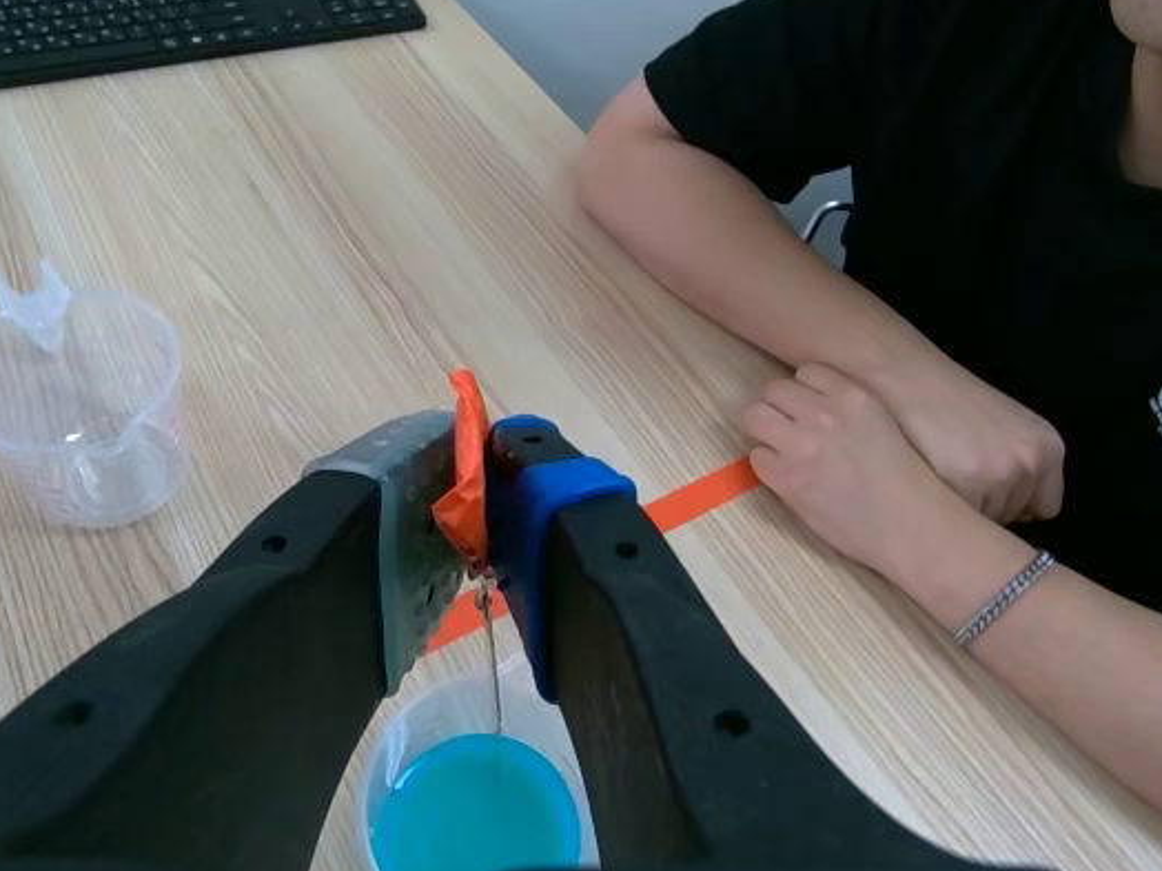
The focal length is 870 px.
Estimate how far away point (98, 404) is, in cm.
45.7
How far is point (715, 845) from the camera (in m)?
0.06
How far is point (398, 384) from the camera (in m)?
0.51
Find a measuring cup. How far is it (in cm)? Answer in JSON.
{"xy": [65, 382], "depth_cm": 42.9}
